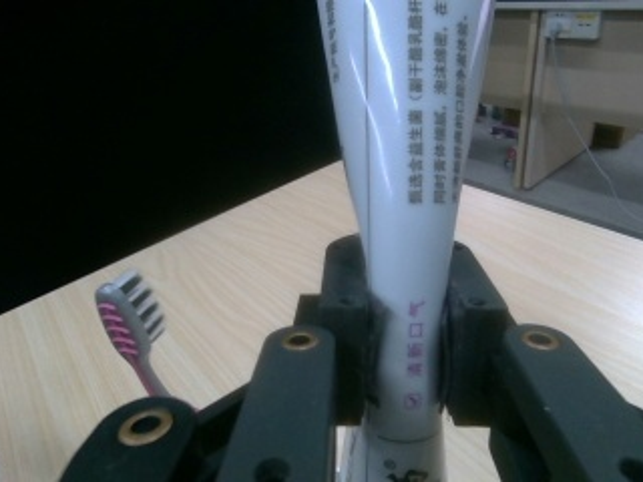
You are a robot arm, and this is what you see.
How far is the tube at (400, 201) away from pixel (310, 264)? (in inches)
15.2 inches

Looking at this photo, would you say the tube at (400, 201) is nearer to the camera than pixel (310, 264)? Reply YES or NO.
YES

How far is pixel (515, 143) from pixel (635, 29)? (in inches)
37.9 inches

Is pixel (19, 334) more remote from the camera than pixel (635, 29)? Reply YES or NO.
NO

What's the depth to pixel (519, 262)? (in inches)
16.1 inches

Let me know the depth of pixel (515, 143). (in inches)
87.4 inches

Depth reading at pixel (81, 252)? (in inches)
21.9 inches

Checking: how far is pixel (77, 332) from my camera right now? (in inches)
16.8 inches

